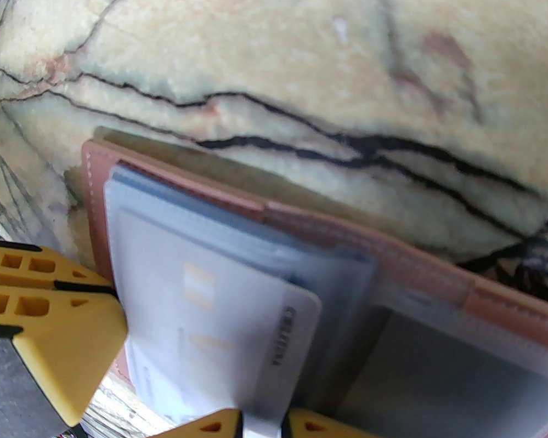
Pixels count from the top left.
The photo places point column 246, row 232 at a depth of 7.3 centimeters.
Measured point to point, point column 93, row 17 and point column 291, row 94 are 6.3 centimeters apart.
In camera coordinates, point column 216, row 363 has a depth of 9.2 centimeters.
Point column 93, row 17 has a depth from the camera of 8.0 centimeters.
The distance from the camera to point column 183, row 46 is 7.3 centimeters.
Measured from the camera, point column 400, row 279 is 6.7 centimeters away.
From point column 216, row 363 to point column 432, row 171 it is 7.1 centimeters.
